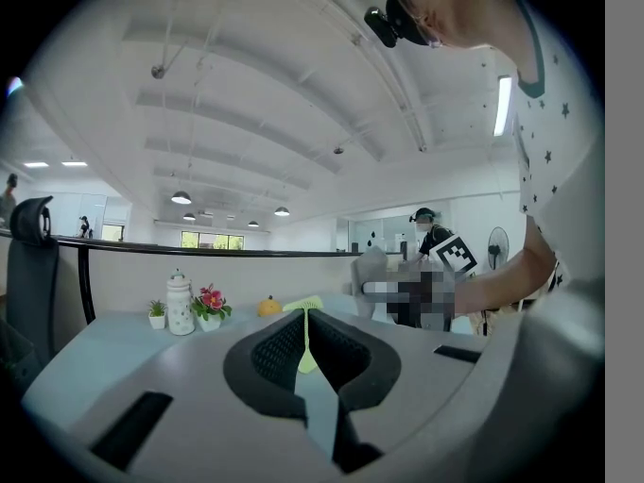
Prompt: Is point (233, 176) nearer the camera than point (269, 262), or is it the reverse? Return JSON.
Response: {"value": "point (269, 262)"}

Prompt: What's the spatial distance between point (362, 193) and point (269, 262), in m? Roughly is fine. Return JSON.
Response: {"value_m": 3.9}

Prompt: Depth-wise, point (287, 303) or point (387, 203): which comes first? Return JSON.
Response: {"value": "point (287, 303)"}

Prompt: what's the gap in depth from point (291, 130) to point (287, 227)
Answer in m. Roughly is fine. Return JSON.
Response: {"value_m": 3.3}

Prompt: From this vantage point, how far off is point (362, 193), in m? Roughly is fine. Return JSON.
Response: {"value_m": 3.8}

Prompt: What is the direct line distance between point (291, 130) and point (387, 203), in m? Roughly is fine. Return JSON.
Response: {"value_m": 2.9}

